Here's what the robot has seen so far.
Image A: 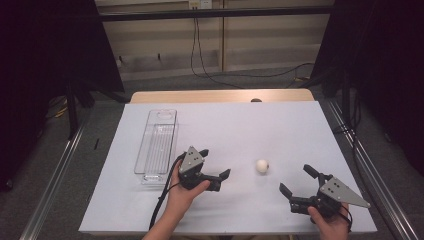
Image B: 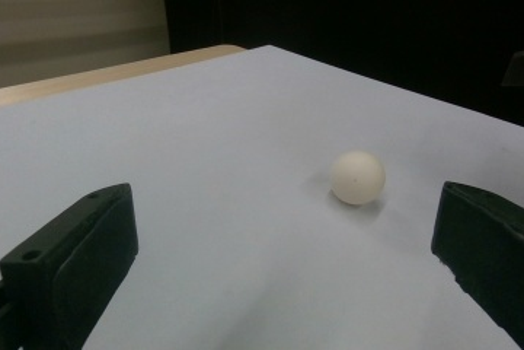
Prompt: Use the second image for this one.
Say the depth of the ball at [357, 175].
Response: Approx. 22 cm

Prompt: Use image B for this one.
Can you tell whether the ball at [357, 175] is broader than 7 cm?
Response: No

